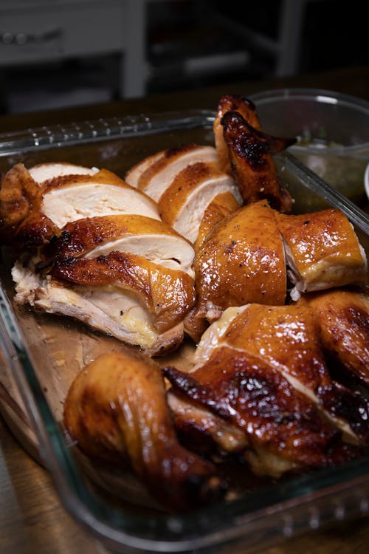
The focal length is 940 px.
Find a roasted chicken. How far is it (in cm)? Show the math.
Location: (103, 257)
Edge pixels: (10, 170), (183, 331)
Size in the image = sqrt((183 - 10)**2 + (331 - 170)**2) = 236 px
Real size ~ 15.4 cm
Depth = focal length * real size / size in the image = 940 * 15.4 / 236 = 61.3 cm
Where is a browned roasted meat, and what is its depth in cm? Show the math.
Location: (262, 411)
Edge pixels: (167, 367), (342, 462)
Size in the image = sqrt((342 - 167)**2 + (462 - 367)**2) = 199 px
Real size ~ 10.8 cm
Depth = focal length * real size / size in the image = 940 * 10.8 / 199 = 51.0 cm
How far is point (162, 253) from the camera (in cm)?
62.3
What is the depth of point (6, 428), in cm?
58.6
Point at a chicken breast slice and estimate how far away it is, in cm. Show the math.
Location: (96, 309)
Edge pixels: (12, 275), (180, 340)
Size in the image = sqrt((180 - 12)**2 + (340 - 275)**2) = 180 px
Real size ~ 11.8 cm
Depth = focal length * real size / size in the image = 940 * 11.8 / 180 = 61.6 cm
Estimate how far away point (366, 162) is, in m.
0.79
